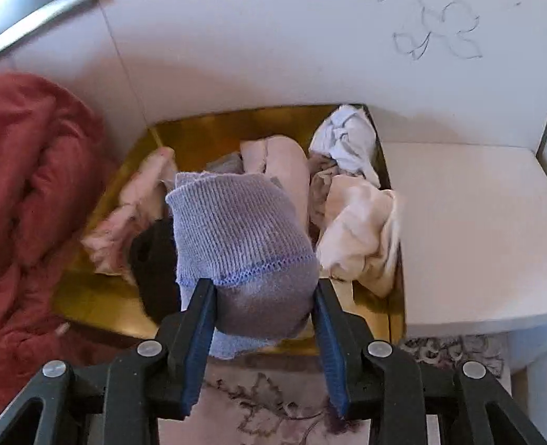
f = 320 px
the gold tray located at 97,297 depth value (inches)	11
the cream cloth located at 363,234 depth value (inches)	8
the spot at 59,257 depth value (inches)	13
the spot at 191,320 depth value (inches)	4
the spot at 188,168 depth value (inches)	16
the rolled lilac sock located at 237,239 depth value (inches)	5
